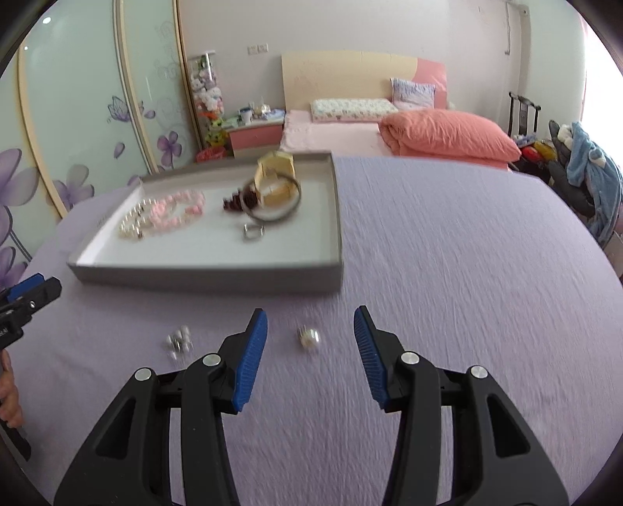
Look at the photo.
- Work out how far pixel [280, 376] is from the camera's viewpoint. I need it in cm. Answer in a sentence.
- Pixel [280, 376] has a depth from the camera of 13.7 cm.
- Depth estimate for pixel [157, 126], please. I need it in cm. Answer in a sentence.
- The z-distance from the camera to pixel [157, 126] is 129.8 cm.
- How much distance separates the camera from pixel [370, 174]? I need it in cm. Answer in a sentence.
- In this image, the depth of pixel [370, 174] is roughly 31.8 cm.
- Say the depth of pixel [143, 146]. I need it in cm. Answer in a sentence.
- The distance from the camera to pixel [143, 146] is 118.3 cm.
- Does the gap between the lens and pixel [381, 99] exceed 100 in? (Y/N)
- N
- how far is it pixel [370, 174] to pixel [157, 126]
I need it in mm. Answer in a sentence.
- The segment joining pixel [370, 174] and pixel [157, 126] has a length of 1740 mm.
